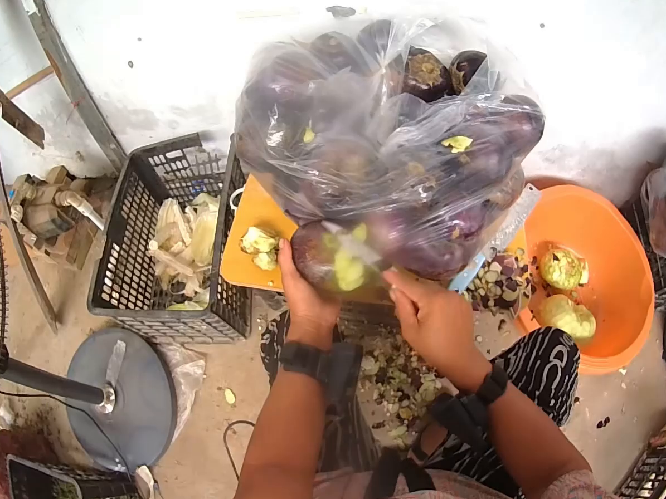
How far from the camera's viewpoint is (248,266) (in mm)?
625

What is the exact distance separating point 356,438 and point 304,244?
0.871 ft

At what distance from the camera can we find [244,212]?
0.688 metres

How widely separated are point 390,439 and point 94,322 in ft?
3.059

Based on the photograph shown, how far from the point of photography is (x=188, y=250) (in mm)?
909

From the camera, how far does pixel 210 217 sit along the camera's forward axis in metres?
0.932

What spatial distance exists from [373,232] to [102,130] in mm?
973

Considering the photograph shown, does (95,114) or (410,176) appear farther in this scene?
(95,114)

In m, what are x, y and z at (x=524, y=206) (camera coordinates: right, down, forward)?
(0.409, -0.093, 0.650)

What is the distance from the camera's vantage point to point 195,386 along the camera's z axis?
2.596ft

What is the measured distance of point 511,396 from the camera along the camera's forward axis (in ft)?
1.006

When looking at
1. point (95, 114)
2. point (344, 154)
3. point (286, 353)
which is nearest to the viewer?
point (286, 353)

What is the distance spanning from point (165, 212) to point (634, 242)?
4.709ft

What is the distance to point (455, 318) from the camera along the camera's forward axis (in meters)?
0.342

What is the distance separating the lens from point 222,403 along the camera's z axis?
0.793 metres

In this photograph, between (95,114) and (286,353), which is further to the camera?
(95,114)

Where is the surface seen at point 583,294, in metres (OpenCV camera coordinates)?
(0.774, 0.146, 0.852)

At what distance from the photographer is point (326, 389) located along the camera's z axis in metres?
0.373

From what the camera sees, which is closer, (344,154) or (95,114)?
(344,154)

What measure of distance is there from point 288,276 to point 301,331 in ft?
0.221

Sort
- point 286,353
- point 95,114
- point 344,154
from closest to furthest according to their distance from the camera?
point 286,353
point 344,154
point 95,114

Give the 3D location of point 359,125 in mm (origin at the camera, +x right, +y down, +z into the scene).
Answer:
(34, -168, 443)

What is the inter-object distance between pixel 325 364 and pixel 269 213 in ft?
1.240
